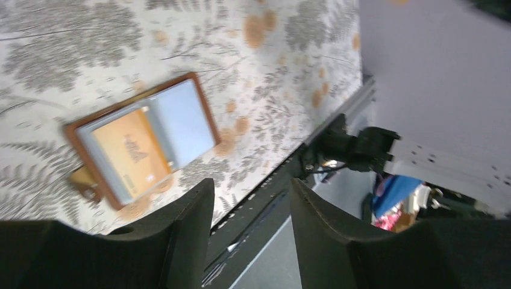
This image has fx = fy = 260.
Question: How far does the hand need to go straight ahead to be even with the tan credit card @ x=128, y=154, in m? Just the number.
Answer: 0.086

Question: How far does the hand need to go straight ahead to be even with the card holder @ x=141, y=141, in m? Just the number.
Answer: 0.102

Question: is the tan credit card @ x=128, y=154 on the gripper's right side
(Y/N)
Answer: N

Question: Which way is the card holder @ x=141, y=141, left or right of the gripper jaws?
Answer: left

